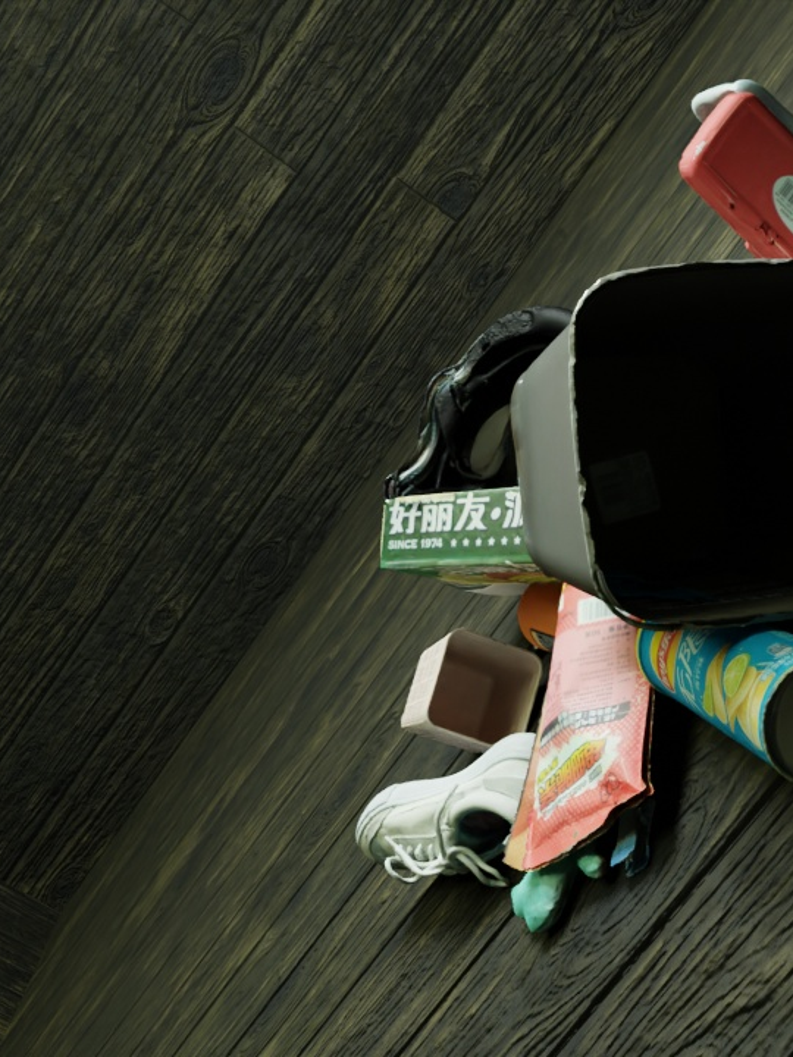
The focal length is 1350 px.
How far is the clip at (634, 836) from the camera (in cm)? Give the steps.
Endpoints: (646, 797), (630, 876)
Real span: about 5.1 cm
Apparent span = sqrt((646 - 630)^2 + (876 - 797)^2) = 81 px
Depth = focal length * real span / apparent span = 1350 * 5.1 / 81 = 85.0 cm
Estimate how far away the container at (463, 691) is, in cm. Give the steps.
Endpoints: (413, 672), (532, 711)
Real span: about 11.1 cm
Apparent span = sqrt((532 - 413)^2 + (711 - 672)^2) = 125 px
Depth = focal length * real span / apparent span = 1350 * 11.1 / 125 = 119.9 cm
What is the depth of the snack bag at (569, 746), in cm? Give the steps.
Endpoints: (589, 593), (529, 872)
Real span: about 19.3 cm
Apparent span = sqrt((589 - 529)^2 + (872 - 593)^2) = 285 px
Depth = focal length * real span / apparent span = 1350 * 19.3 / 285 = 91.4 cm
